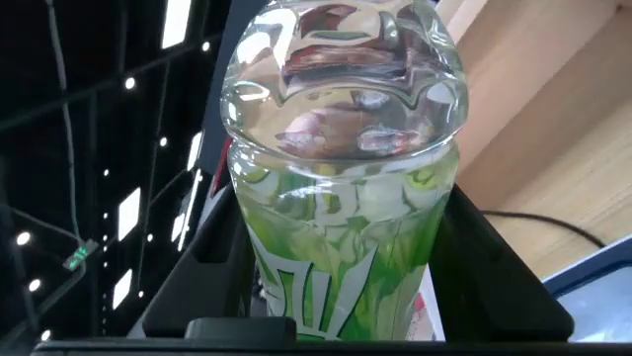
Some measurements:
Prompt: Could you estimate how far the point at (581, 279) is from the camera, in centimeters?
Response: 20.8 cm

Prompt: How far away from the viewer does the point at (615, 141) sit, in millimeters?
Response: 314 mm

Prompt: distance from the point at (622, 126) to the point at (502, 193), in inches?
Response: 5.9 in

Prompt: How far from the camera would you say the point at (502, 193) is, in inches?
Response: 17.2 in

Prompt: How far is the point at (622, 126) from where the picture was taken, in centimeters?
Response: 31.4 cm

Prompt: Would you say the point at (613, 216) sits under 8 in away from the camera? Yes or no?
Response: no

